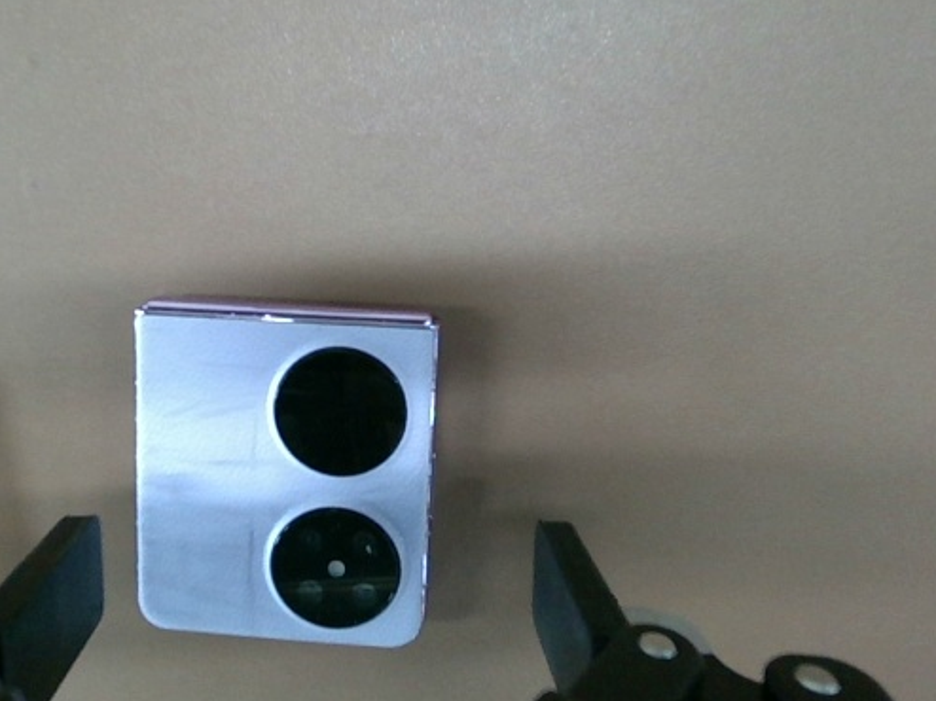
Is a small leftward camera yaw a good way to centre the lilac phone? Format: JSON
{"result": "yes"}

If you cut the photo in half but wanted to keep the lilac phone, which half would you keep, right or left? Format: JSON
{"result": "left"}

